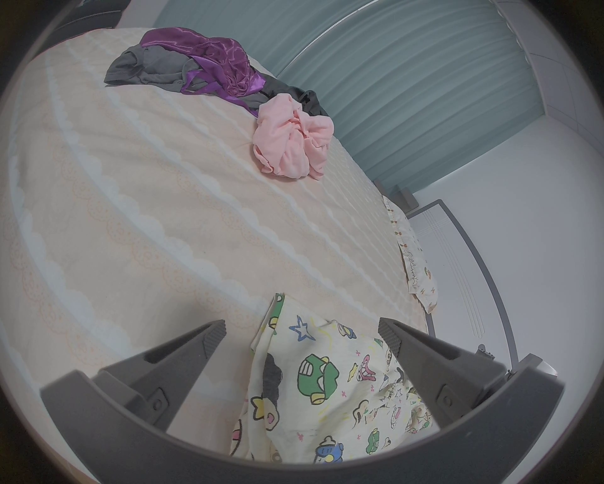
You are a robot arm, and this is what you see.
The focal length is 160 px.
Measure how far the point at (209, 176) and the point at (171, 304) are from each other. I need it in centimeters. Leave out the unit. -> 14
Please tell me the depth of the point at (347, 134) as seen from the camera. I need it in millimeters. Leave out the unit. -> 1219
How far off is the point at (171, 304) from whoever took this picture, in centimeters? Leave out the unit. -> 9
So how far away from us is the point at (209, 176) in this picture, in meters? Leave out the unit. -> 0.16
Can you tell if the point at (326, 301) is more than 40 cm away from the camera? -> no
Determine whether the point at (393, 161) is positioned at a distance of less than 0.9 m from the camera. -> no
